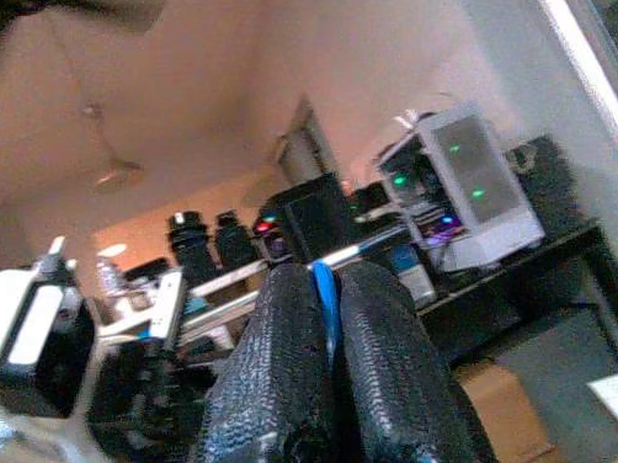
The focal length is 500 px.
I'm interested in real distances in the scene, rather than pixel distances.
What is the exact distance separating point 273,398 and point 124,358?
197mm

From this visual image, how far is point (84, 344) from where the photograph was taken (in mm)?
210

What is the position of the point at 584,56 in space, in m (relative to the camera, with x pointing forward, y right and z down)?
(1.422, 0.770, -0.493)

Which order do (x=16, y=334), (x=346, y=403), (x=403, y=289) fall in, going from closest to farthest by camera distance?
(x=346, y=403) < (x=403, y=289) < (x=16, y=334)

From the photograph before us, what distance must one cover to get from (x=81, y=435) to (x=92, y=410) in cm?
1.1

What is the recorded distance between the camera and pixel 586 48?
55.26 inches

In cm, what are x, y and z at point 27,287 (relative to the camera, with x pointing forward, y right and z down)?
(18.2, -10.8, 2.1)

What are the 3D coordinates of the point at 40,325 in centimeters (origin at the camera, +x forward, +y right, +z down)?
(17.7, -10.0, 3.5)

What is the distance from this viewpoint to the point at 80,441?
0.213 m

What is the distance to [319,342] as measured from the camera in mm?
69

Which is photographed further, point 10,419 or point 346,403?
point 10,419

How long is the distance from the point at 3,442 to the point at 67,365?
0.264 ft

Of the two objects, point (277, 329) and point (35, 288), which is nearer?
point (277, 329)

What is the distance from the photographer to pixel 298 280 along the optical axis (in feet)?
0.265

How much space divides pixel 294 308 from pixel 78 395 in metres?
0.174

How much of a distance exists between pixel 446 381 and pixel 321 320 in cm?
2.0

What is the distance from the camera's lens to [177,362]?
0.236 meters

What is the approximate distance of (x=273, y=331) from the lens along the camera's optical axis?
2.67 inches

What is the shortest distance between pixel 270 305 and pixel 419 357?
2.3cm

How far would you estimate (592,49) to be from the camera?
1398mm

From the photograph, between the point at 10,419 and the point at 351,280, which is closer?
the point at 351,280

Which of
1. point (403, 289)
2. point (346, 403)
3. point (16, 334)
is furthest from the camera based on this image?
point (16, 334)

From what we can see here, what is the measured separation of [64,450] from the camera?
8.85 inches
